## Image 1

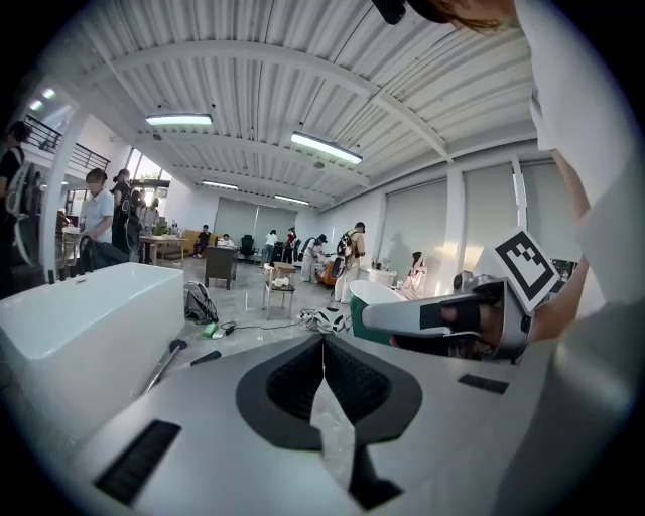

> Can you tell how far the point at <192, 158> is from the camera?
About 2.87 meters.
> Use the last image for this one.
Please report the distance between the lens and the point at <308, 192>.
About 4.83 meters.
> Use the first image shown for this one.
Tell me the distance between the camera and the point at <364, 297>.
About 1.69 meters.
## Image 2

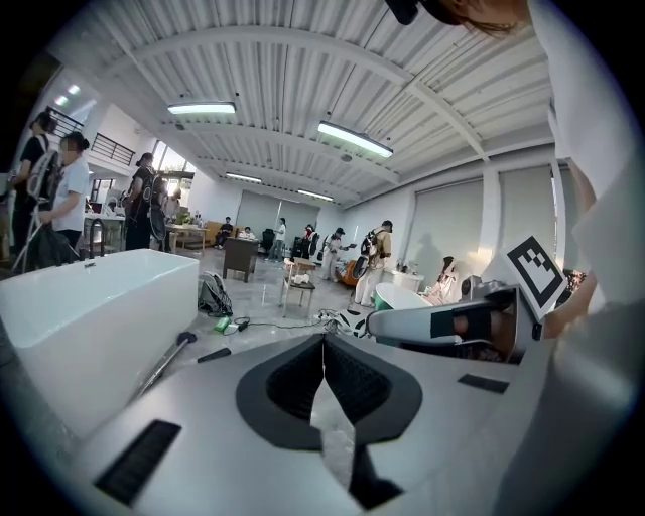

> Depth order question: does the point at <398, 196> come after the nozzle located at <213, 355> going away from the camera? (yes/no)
Yes.
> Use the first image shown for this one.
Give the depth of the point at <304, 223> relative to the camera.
About 5.37 meters.
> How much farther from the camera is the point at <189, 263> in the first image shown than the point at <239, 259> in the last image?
1.21 meters.
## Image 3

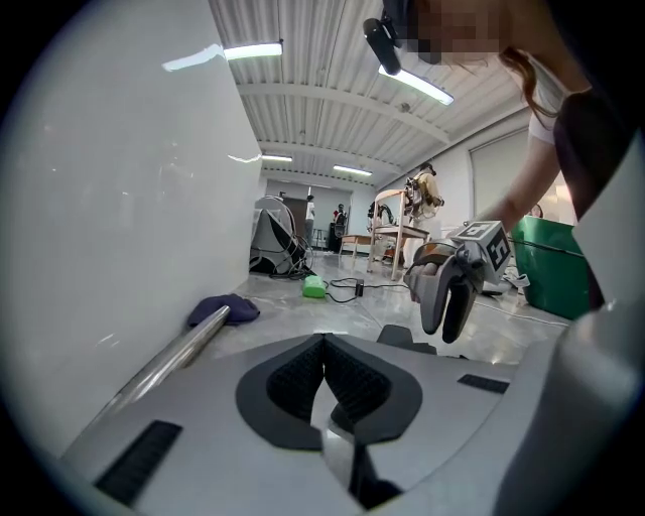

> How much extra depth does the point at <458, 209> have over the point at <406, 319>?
About 1.91 meters.
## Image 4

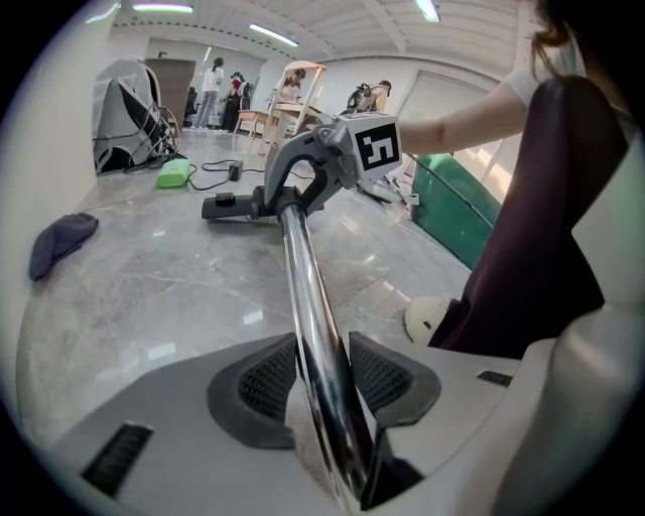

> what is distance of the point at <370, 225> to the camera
About 0.60 meters.
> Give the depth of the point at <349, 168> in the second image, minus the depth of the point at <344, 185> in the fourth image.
3.16 meters.
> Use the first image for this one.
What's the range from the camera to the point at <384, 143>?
About 2.07 meters.
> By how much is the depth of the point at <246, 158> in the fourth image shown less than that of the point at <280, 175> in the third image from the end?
3.47 meters.
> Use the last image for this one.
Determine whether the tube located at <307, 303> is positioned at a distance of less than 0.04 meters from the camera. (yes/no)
No.
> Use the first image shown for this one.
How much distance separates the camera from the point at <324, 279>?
About 3.91 meters.
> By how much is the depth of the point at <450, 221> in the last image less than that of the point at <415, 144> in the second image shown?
0.96 meters.
